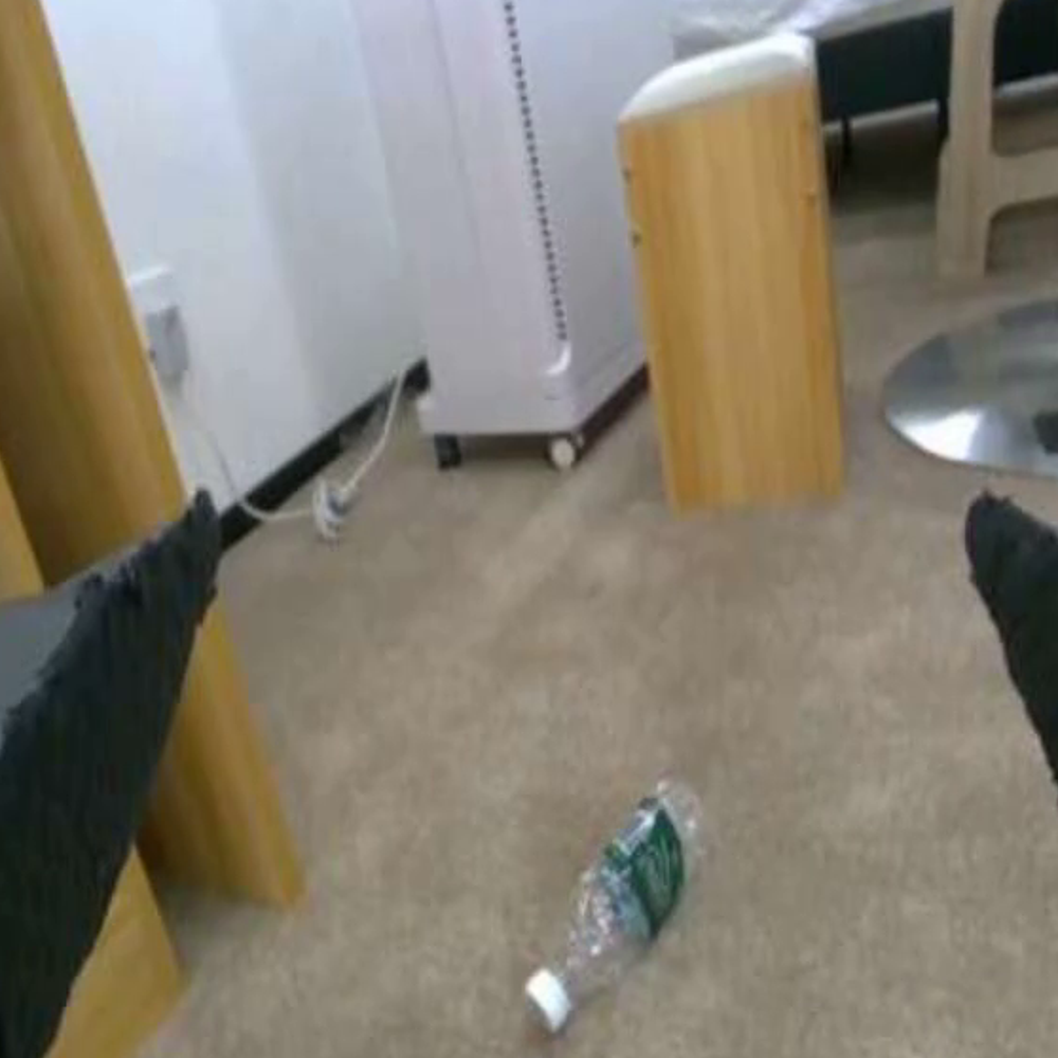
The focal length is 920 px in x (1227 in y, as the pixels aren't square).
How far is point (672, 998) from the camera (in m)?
0.66
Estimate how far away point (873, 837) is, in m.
0.73
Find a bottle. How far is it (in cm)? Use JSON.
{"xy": [619, 897], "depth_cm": 68.0}
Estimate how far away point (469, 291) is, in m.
1.48
